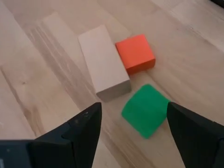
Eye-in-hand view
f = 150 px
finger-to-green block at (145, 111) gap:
0.009 m
